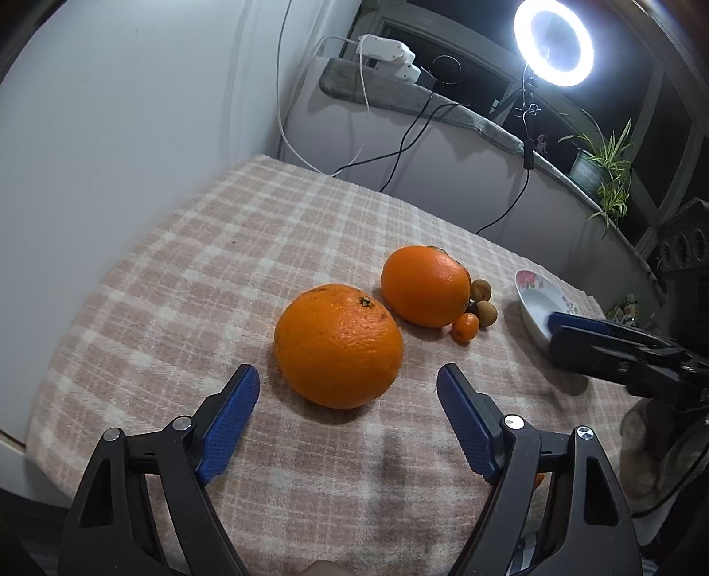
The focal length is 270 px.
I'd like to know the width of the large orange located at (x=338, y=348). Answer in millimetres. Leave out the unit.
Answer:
67
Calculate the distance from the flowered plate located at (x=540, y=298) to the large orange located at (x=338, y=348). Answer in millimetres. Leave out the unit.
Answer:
338
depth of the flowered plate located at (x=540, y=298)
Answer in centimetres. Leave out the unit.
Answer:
31.8
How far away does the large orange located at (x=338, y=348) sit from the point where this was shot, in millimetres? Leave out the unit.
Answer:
123
